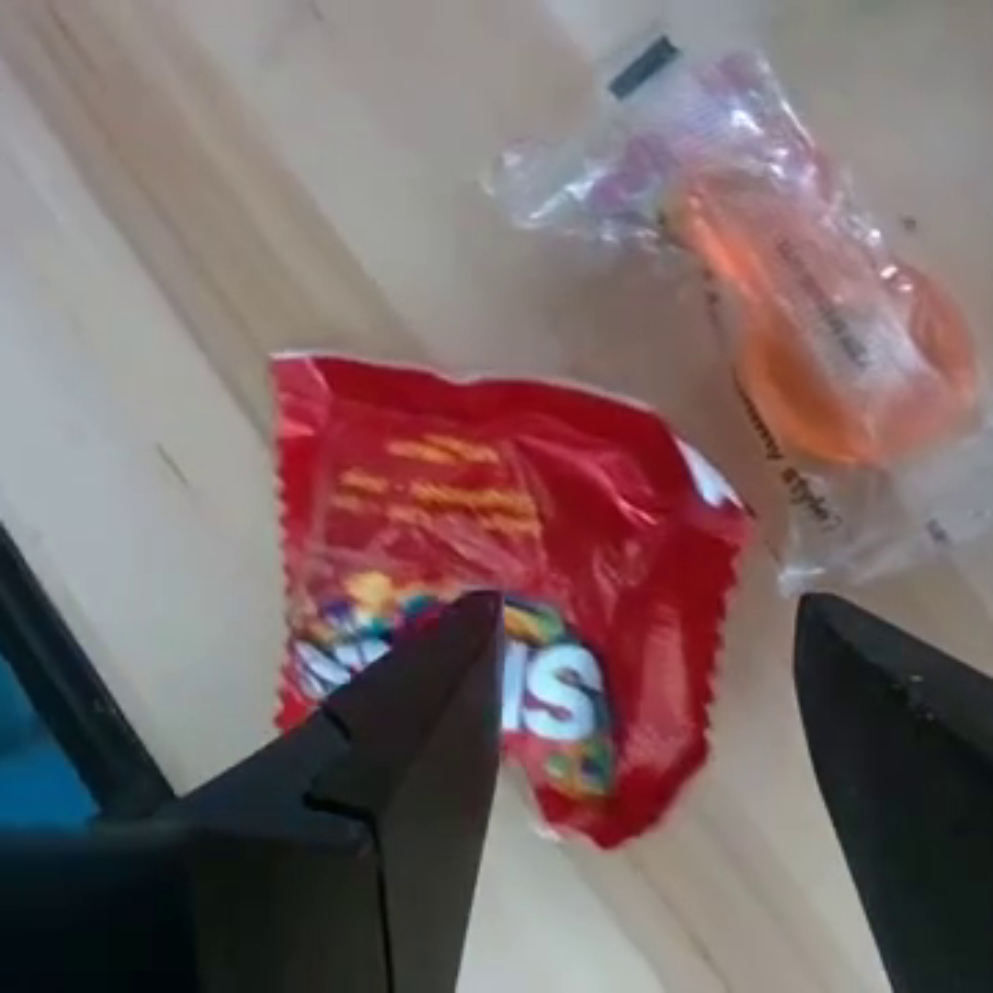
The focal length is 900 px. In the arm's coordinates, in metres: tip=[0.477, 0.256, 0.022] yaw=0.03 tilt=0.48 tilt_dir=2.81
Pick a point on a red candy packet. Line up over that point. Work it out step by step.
Red candy packet: pixel (588, 566)
Spot straight below the gripper: (678, 640)
Gap right in the image ≈ -0.012 m
Gap up in the image ≈ 0.008 m
Image right, in the arm's axes = (cos(yaw), sin(yaw)) = (cos(0.03), sin(0.03)) = (1.000, 0.030)
Image up, in the arm's axes = (-sin(yaw), cos(yaw)) = (-0.030, 1.000)
Move = gap right × image right + gap up × image up = -0.012 × (1.000, 0.030) + 0.008 × (-0.030, 1.000) = (-0.012, 0.008) m
New position = tip + move = (0.477, 0.256) + (-0.012, 0.008) = (0.465, 0.264) m
Length of the move = √((-0.012)² + 0.008²) = 0.014 m
Already lined up (within 0.02 m)? 0.014 < 0.02, so yes
